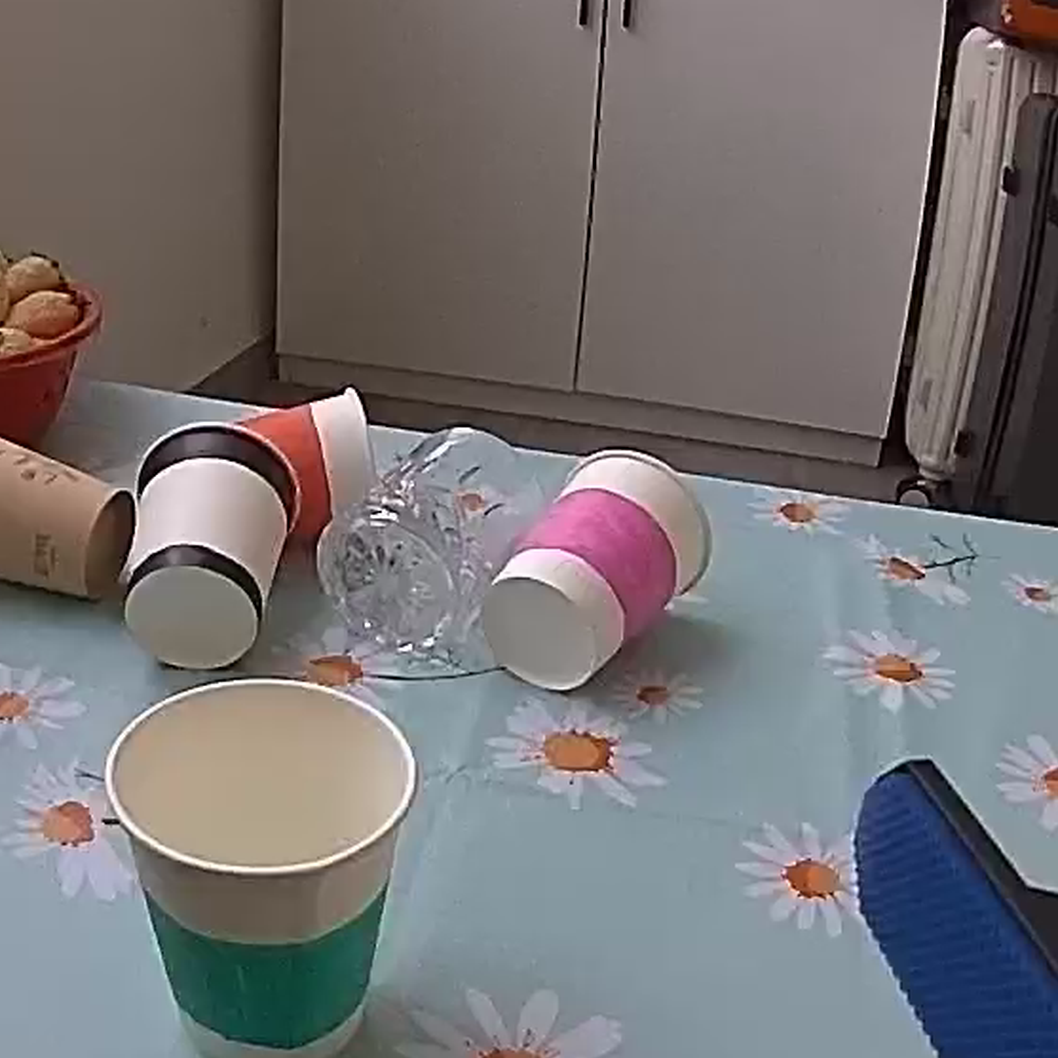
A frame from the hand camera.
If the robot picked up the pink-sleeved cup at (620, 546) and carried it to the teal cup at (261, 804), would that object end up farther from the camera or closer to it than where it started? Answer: Closer.
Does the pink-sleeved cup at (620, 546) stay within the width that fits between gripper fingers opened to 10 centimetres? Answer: Yes.
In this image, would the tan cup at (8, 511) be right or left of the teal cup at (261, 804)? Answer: Left.
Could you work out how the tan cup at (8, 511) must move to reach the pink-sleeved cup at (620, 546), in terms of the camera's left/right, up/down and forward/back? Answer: 25.9 centimetres right; 1.2 centimetres down; 3.1 centimetres back.
